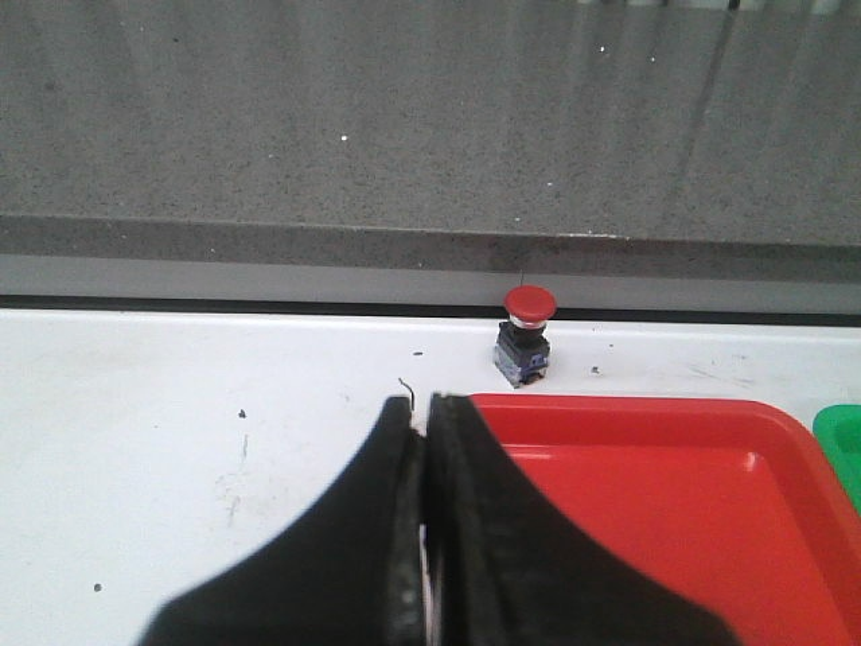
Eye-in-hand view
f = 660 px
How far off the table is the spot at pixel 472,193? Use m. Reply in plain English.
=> It's 0.096 meters up.
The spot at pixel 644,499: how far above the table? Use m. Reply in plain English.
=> Its height is 0.000 meters.
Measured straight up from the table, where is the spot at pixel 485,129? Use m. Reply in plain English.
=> Its height is 0.097 meters.
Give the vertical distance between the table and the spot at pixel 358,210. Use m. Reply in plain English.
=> It's 0.096 meters up.
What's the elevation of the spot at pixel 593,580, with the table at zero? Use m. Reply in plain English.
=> Its height is 0.323 meters.
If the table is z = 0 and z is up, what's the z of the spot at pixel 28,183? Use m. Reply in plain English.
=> Its height is 0.096 meters.
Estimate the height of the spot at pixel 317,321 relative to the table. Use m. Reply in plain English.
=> Its height is 0.000 meters.
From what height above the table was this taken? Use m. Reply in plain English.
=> The camera is at 0.386 meters.
